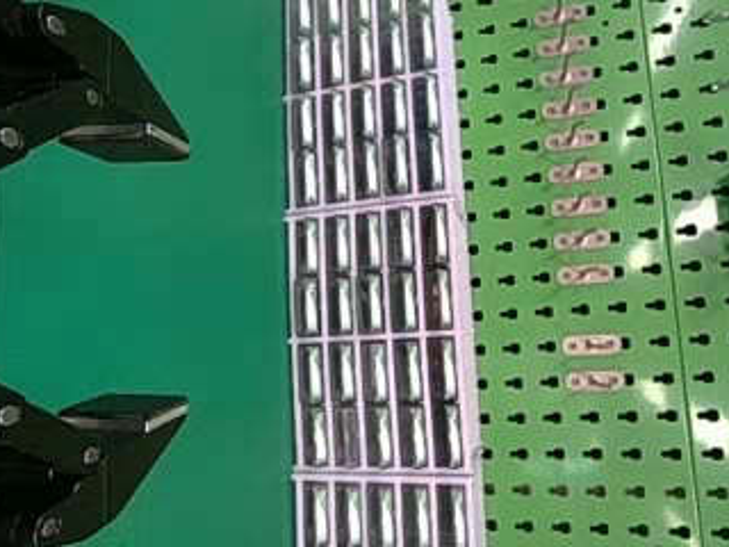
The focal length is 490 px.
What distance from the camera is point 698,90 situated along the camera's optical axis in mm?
657

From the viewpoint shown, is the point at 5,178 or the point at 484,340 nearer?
the point at 5,178

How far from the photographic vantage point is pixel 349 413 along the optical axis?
610mm

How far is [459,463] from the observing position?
565 mm

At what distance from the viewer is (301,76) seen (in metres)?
0.68

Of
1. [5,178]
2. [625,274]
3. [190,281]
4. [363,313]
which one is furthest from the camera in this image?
[625,274]

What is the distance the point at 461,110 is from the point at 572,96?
0.547 feet

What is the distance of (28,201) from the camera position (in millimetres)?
325

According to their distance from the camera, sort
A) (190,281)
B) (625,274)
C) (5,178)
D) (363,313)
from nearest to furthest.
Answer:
(5,178) < (190,281) < (363,313) < (625,274)

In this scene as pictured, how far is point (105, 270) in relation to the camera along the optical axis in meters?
0.38

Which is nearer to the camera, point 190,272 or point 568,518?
point 190,272

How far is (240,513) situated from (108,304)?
0.27m

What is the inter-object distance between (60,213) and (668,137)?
0.72 meters

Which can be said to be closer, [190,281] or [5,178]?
[5,178]

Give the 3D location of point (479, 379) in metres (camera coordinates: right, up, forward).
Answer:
(0.170, -0.156, 0.713)

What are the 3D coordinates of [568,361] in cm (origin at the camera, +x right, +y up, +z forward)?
(28.9, -12.4, 67.5)

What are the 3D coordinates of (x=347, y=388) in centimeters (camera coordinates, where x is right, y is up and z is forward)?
(-2.0, -14.3, 61.2)

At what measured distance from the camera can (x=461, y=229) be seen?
0.68 metres

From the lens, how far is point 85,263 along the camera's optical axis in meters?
0.36

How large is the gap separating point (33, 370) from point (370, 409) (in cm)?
36.8

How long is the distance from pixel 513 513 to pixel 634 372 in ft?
0.86

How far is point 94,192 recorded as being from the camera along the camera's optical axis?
0.37 metres

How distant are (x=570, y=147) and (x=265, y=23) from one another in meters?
0.46
